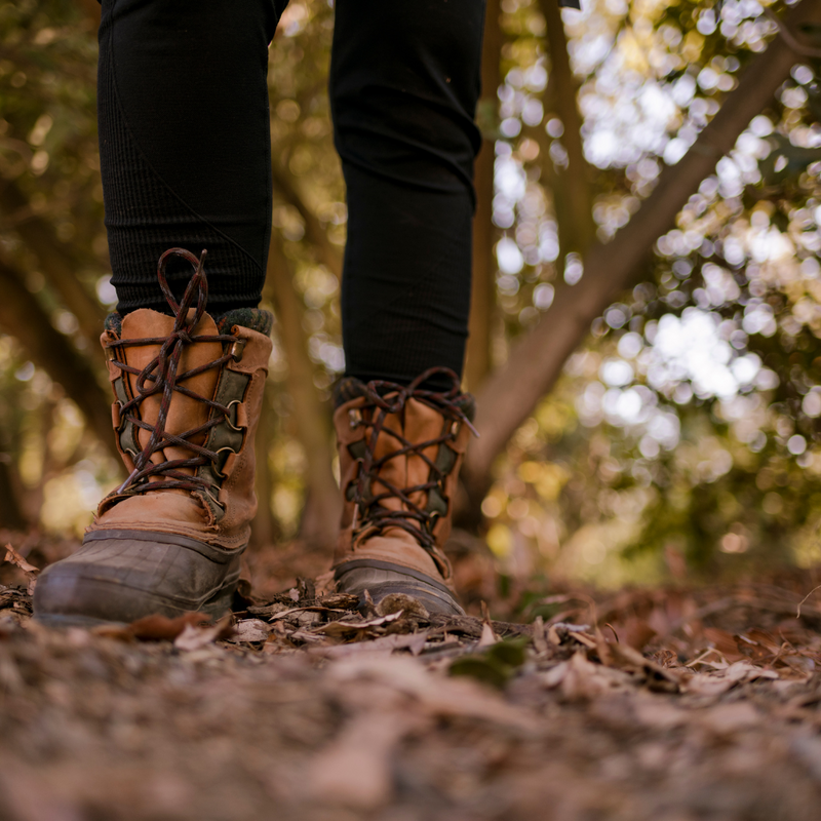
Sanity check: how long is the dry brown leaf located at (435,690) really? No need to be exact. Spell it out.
Twelve centimetres
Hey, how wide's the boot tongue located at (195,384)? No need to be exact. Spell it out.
Eight centimetres
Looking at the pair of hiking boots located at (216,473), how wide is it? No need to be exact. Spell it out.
Thirty-one centimetres
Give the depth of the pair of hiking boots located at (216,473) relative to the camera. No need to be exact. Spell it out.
Eighty-four centimetres
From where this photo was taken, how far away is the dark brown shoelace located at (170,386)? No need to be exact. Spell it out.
Eighty-two centimetres
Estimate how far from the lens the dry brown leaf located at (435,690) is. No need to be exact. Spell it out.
Fifty-five centimetres
